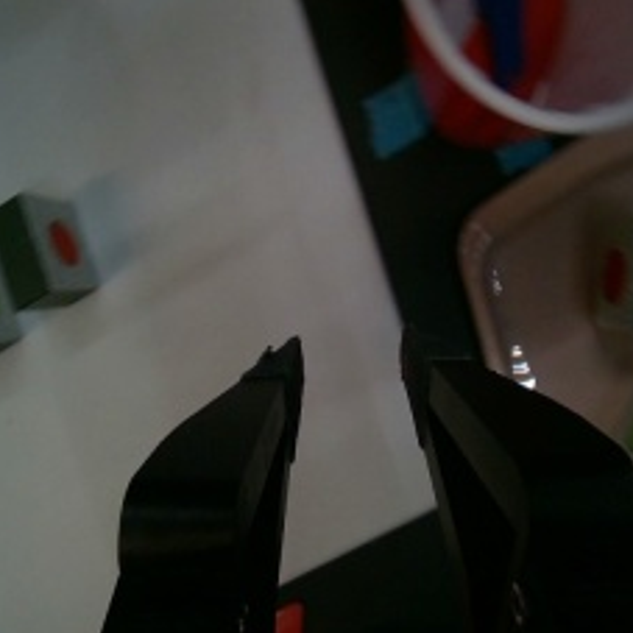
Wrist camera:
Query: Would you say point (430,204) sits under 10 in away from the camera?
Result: yes
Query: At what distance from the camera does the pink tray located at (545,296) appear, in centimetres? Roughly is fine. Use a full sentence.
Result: In camera coordinates, the pink tray located at (545,296) has a depth of 21 cm.
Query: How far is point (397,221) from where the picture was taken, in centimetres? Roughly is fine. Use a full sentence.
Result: From the viewpoint of this photo, point (397,221) is 22 cm away.
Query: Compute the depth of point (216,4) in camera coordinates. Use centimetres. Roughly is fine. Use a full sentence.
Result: Looking through the camera, point (216,4) is about 22 cm away.
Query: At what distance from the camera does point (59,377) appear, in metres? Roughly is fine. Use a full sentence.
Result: Looking through the camera, point (59,377) is about 0.24 m away.
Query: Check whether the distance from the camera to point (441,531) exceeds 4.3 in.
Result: yes
